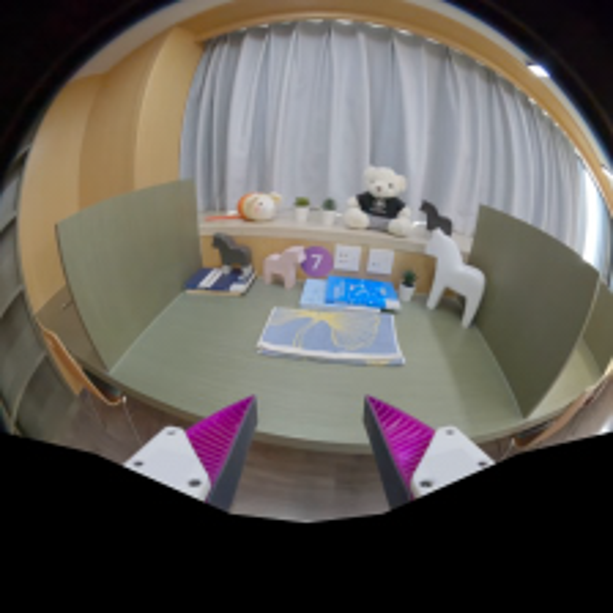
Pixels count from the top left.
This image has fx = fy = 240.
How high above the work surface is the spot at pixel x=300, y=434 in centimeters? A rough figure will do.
0 centimetres.
